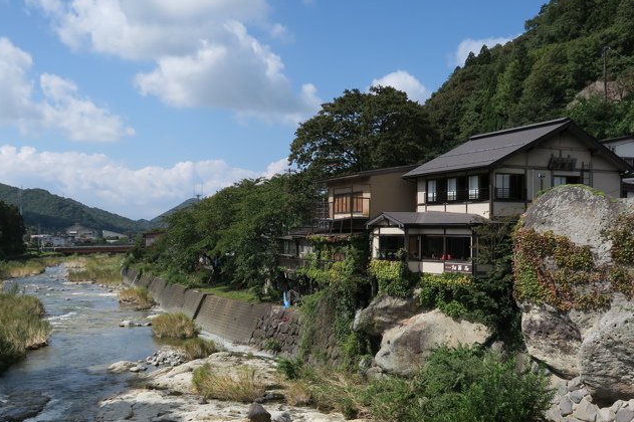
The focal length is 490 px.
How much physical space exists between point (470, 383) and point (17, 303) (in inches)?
1347

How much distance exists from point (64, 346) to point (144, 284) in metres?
29.9

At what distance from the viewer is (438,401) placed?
43.0 feet

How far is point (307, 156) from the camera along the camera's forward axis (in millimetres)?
38987

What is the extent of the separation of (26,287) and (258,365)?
156 feet

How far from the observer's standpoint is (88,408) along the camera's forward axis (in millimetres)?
17727

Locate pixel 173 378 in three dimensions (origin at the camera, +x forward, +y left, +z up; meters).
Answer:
(21.48, 6.50, -7.59)

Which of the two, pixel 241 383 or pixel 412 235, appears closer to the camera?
pixel 241 383

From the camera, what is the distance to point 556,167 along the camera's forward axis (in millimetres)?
22740

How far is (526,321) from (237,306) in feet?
72.9

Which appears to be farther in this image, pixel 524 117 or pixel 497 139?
pixel 524 117

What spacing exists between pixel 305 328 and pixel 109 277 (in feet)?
174

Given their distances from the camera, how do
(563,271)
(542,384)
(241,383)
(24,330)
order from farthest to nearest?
(24,330), (241,383), (563,271), (542,384)

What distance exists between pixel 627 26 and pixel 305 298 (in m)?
48.8

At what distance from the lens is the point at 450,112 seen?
231ft

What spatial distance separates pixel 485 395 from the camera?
12353 millimetres

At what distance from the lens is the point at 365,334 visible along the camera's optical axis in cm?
2289

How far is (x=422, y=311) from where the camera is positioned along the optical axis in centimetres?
2091

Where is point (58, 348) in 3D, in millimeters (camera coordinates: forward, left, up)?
(28175, 15258, -8149)

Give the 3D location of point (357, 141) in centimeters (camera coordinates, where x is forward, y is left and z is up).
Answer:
(3815, -306, 520)

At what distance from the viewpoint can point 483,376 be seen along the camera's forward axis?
12.9 m

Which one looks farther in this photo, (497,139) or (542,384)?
(497,139)

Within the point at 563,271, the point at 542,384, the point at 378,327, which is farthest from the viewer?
the point at 378,327
